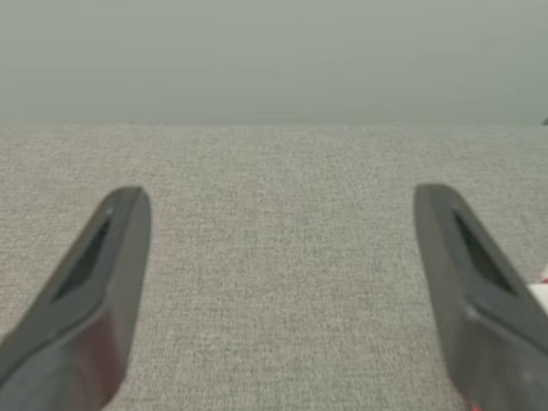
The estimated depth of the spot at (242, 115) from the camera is 70 centimetres.
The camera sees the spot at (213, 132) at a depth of 39 centimetres.
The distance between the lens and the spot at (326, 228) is 30 centimetres.
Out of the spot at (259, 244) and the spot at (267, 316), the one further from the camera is the spot at (259, 244).
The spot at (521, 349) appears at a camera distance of 7 centimetres.
